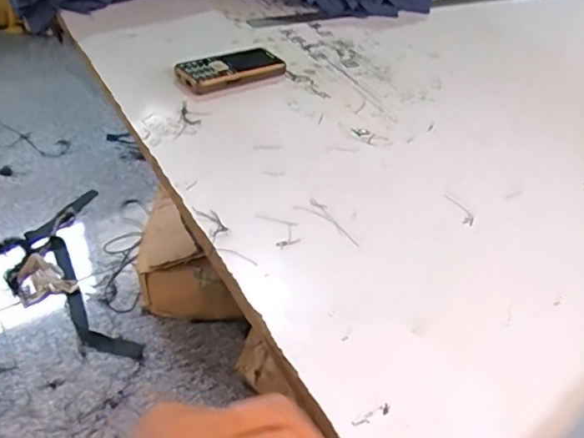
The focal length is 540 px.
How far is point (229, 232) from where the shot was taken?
429 mm

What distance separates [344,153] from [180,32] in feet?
1.12

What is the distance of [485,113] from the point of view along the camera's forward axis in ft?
2.10

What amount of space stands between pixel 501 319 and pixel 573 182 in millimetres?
228

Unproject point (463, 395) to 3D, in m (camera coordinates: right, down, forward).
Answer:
(0.106, 0.110, 0.334)

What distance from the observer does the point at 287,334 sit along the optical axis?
0.36m

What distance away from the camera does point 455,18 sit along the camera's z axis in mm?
904

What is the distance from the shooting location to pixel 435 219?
471 millimetres

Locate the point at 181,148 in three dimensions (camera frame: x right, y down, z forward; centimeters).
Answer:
(-10.7, -6.9, 52.3)

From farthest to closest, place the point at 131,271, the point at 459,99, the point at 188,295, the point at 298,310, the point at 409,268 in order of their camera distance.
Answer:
the point at 131,271
the point at 188,295
the point at 459,99
the point at 409,268
the point at 298,310

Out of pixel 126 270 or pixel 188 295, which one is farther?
pixel 126 270

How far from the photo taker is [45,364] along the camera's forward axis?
1197 millimetres

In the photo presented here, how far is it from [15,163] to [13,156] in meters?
0.04

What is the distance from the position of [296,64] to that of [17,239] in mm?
1127

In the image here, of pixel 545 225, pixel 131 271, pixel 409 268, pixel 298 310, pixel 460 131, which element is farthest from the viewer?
pixel 131 271

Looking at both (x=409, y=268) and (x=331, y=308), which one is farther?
(x=409, y=268)

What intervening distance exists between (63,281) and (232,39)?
0.94 meters

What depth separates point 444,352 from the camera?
1.176 feet

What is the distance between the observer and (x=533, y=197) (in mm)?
517

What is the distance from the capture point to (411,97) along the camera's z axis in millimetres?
648

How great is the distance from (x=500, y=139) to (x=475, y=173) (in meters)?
0.08

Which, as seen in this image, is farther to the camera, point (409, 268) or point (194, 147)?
point (194, 147)

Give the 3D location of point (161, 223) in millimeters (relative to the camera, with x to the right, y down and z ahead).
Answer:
(-305, 10, 1258)
